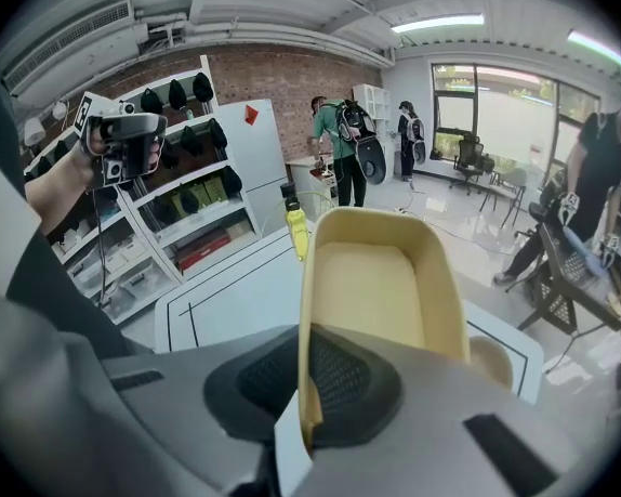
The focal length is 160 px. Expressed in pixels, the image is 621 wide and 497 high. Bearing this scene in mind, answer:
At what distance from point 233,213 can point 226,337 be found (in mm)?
1981

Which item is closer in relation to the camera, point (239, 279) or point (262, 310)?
point (262, 310)

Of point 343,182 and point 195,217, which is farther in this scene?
point 343,182

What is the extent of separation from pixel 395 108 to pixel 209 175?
3994mm

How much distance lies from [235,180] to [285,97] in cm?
160.7

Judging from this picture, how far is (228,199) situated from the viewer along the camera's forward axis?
1.639m

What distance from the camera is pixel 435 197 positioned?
2.289 m

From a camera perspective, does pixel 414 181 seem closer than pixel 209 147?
No

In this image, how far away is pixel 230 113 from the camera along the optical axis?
1107 millimetres

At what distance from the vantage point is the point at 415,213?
199.0 cm

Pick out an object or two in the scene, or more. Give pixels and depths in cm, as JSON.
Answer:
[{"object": "dark cap", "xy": [288, 191], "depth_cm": 33.2}, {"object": "tan rectangular container", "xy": [382, 295], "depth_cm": 12.3}]

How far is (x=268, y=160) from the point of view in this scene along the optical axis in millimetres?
1542

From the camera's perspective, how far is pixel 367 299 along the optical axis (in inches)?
4.74

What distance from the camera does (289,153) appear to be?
2241mm

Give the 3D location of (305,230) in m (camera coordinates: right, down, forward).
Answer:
(-0.012, -0.044, 0.392)

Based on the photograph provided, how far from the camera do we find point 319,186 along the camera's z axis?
6.881 ft

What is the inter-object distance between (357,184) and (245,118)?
1361 millimetres

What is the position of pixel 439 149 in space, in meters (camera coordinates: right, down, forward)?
(2.989, -2.244, 2.850)
